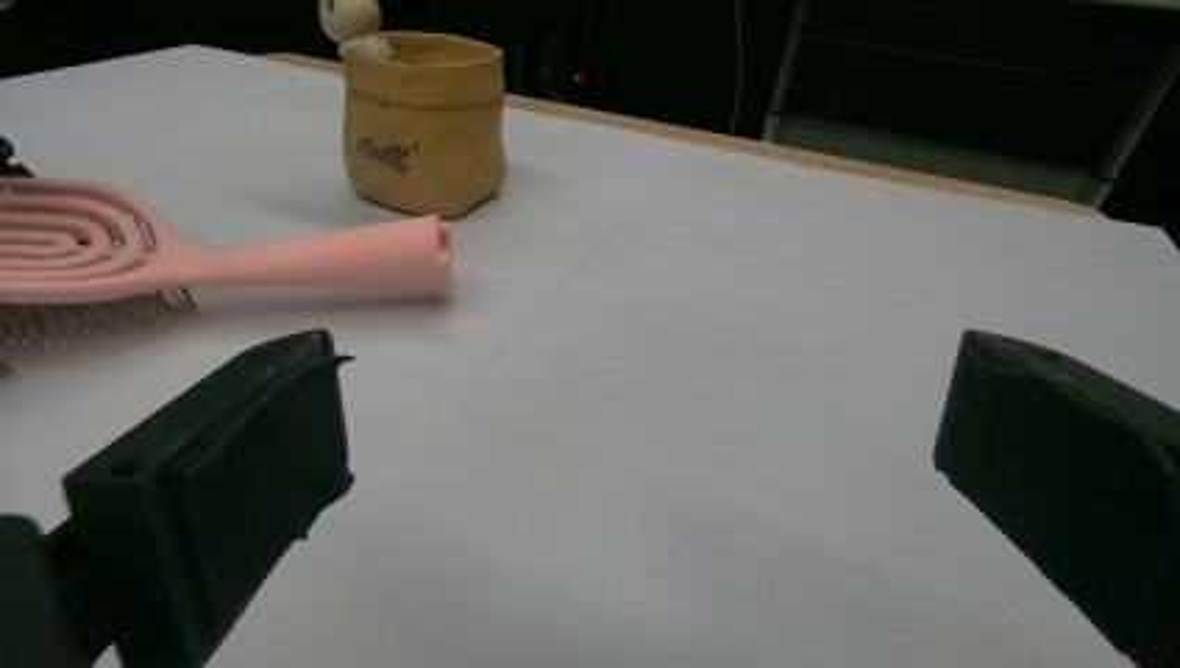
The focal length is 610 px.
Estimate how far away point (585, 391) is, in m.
0.213
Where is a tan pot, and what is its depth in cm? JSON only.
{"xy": [424, 104], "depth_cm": 27.8}
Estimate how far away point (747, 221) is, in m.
0.333
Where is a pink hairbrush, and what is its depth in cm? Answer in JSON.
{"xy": [101, 271], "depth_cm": 20.7}
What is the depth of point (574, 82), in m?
1.970
